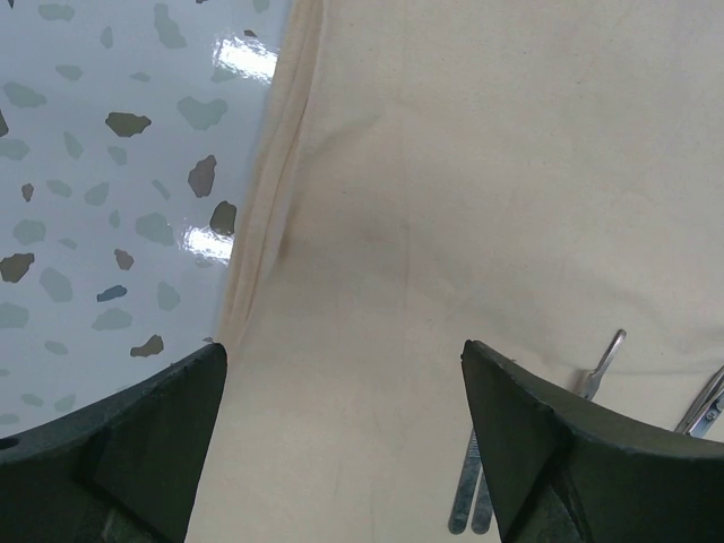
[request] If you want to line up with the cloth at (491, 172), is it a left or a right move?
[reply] Easy: right.
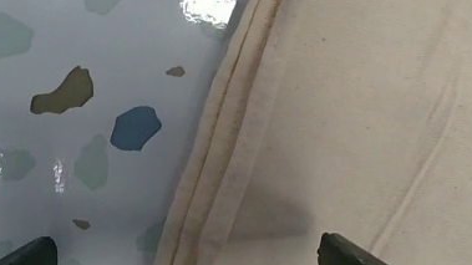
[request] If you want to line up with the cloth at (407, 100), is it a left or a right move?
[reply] Easy: right.
